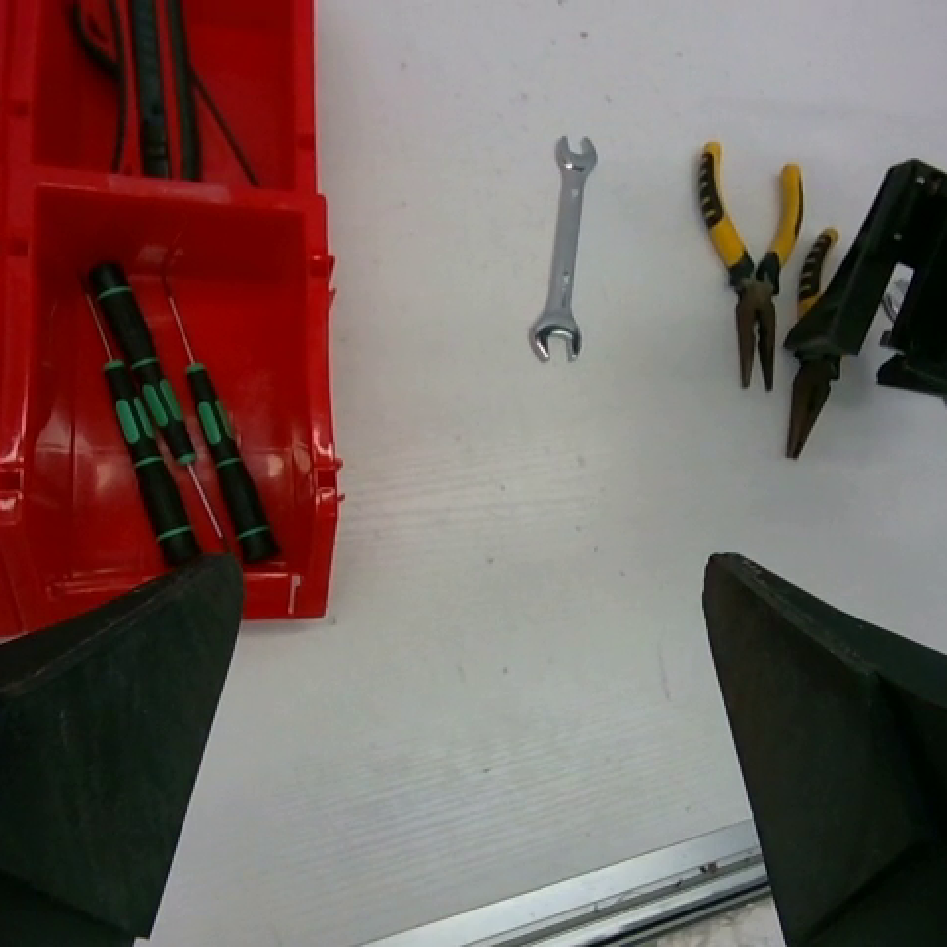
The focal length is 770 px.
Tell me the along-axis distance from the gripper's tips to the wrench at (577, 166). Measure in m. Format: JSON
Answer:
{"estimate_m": 0.363}
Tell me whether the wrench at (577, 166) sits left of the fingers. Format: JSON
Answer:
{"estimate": false}
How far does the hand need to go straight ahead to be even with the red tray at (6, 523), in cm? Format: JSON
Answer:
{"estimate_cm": 7.6}
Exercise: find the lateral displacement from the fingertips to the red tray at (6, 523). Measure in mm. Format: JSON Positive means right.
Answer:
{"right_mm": -167}
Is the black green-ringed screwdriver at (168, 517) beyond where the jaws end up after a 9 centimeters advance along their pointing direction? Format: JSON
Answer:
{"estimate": true}
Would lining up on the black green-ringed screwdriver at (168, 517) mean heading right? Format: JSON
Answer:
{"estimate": false}
